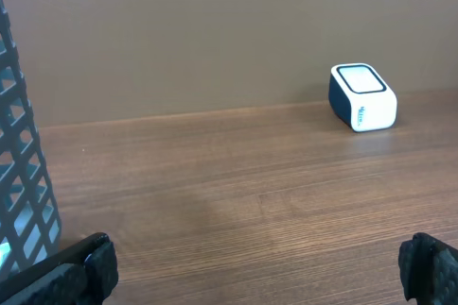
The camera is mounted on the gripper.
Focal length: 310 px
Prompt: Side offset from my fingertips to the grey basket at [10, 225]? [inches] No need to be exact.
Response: Left 7 in.

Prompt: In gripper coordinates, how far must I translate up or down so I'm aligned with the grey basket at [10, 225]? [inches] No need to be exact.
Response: Down 3 in.

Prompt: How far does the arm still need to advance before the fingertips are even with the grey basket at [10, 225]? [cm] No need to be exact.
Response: 9 cm.

